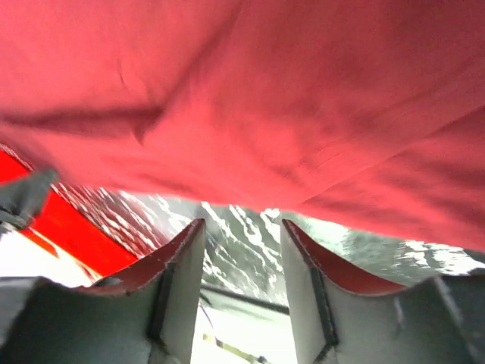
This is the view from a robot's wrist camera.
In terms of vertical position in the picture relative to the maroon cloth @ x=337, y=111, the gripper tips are further down.
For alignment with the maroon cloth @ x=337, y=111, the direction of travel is right.
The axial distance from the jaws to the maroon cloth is 3.5 cm.
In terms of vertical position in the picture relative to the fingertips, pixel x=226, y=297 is further down.
